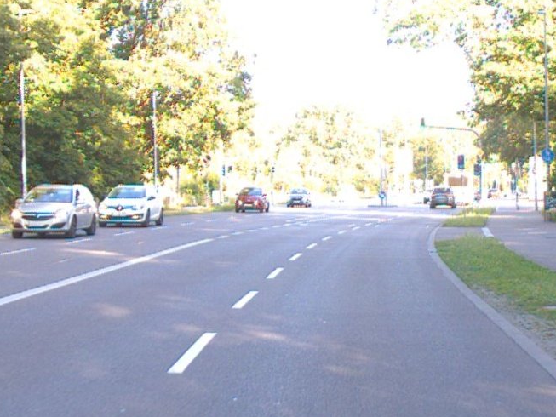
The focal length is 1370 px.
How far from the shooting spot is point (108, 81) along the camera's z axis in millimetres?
78582

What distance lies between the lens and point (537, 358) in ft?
40.4

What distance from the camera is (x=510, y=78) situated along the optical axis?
2838 inches

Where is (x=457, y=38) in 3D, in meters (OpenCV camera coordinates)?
(9.72, -8.75, 73.71)

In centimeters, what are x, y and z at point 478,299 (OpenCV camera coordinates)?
(275, 120, 1883)

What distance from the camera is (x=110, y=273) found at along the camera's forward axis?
23.7 metres

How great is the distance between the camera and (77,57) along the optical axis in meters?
69.2

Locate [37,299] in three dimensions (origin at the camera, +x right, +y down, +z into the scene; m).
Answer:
(-3.13, 1.13, 18.21)

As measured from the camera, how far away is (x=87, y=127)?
76.4 m

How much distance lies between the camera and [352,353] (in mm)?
12630

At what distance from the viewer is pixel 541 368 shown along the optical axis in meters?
11.6

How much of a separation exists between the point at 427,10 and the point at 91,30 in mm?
18394

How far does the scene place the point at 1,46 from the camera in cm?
5046
